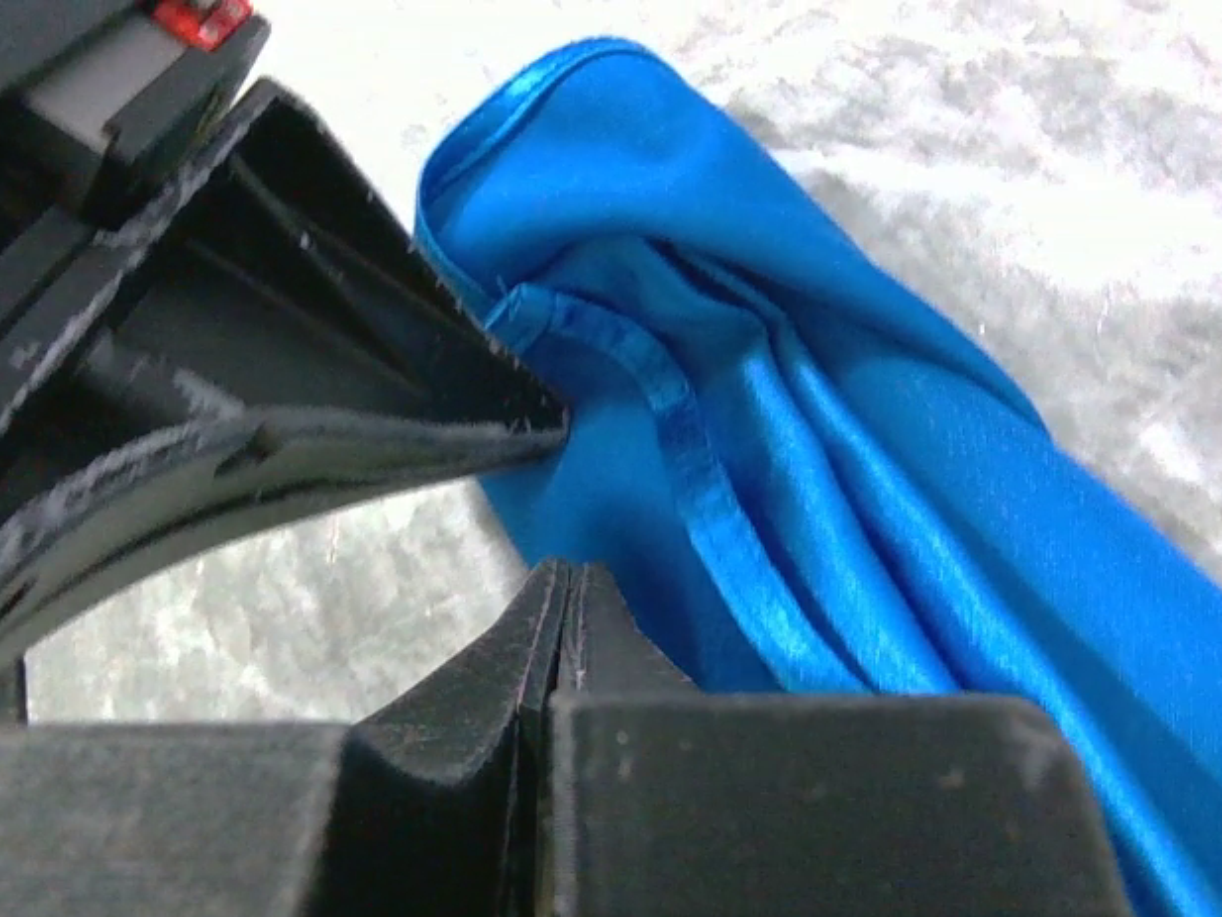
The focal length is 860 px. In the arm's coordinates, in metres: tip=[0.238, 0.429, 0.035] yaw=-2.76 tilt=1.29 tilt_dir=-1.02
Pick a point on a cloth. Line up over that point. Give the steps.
Cloth: pixel (854, 533)
Going straight down, the gripper lands at: (576, 579)
Error right in the picture ~ 0.048 m
Error up in the picture ~ 0.001 m
Picture right, in the arm's axes = (cos(yaw), sin(yaw)) = (cos(-2.76), sin(-2.76)) = (-0.928, -0.372)
Picture up, in the arm's axes = (-sin(yaw), cos(yaw)) = (0.372, -0.928)
Move = error right * picture right + error up * picture up = 0.048 * (-0.928, -0.372) + 0.001 * (0.372, -0.928) = (-0.044, -0.019) m
Target = tip + move = (0.238, 0.429) + (-0.044, -0.019) = (0.194, 0.410) m
Length of the move = sqrt((-0.044)**2 + (-0.019)**2) = 0.048 m
Lined up already (within 0.02 m)? 0.048 >= 0.02, so no
